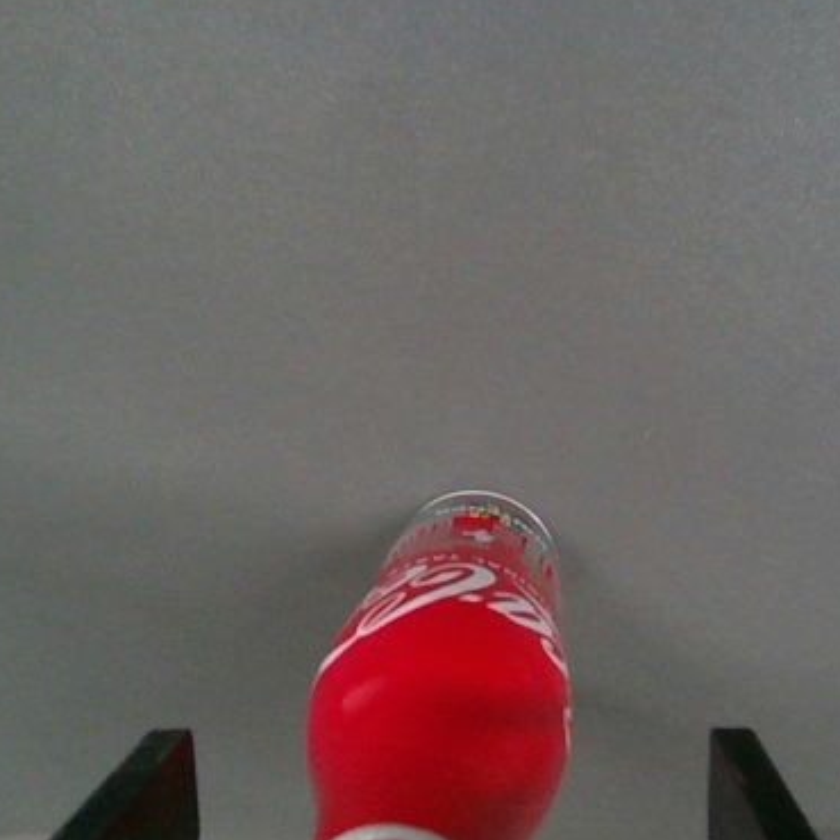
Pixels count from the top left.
> alignment move for the bottle located at (439, 695) (millimetres)? Use signs: + is right and up.
0, 12
